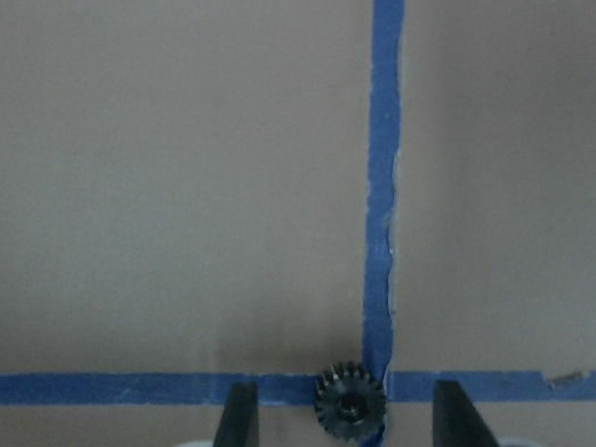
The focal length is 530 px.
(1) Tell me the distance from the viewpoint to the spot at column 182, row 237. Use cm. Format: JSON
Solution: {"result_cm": 16.2}
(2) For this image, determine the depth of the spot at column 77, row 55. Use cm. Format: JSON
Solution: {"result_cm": 15.8}
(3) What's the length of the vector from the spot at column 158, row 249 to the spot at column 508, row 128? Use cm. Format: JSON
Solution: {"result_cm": 11.6}
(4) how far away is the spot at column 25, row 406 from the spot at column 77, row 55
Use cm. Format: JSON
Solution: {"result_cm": 10.7}
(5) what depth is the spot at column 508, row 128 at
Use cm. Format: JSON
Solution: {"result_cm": 16.7}
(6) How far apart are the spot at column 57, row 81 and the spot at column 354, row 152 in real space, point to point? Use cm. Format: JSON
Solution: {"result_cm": 9.2}
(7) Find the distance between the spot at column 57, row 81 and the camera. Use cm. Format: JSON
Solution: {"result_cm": 15.8}
